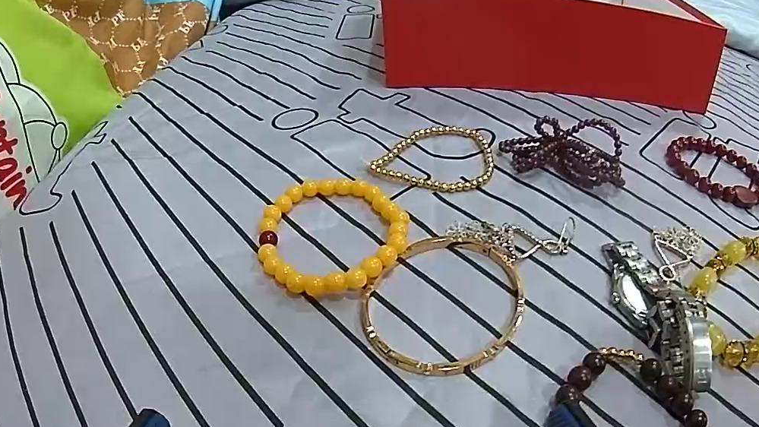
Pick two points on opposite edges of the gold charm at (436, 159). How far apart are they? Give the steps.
Actual size ≈ 5.7 cm
Edges: (375, 159), (493, 159)
Size in the image = 493 − 375 = 118 px
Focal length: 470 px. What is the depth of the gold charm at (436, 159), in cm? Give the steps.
Depth = focal length × actual size ÷ size in the image = 470 × 5.7 ÷ 118 = 22.7 cm
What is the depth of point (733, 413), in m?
0.116
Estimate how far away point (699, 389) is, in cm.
11.9
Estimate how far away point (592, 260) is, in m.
0.169
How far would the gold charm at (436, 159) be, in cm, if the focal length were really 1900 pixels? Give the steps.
Depth = focal length × actual size ÷ size in the image = 1900 × 5.7 ÷ 118 = 91.8 cm
